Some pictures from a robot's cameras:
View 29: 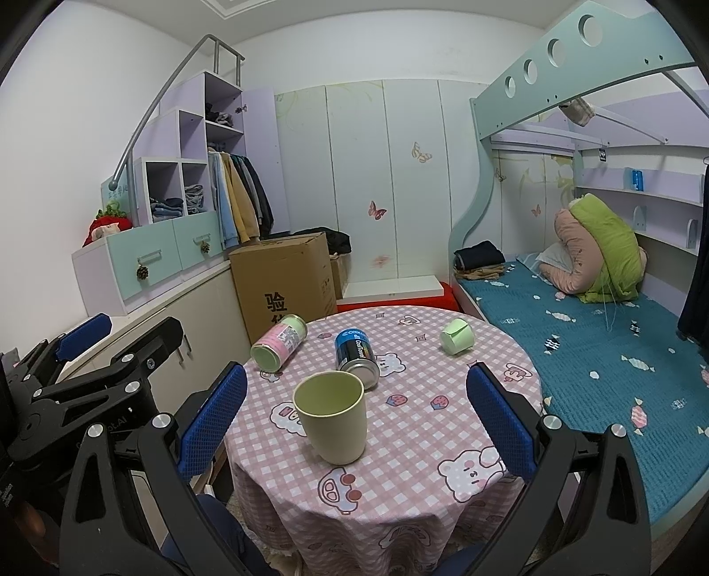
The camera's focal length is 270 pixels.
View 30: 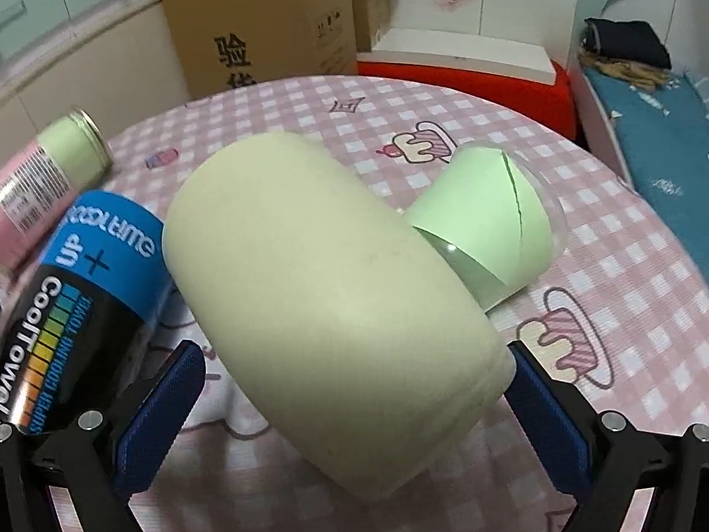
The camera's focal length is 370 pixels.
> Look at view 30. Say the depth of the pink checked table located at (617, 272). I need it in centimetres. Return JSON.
{"result_cm": 15.5}
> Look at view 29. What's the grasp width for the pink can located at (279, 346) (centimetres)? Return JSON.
{"result_cm": 6.7}
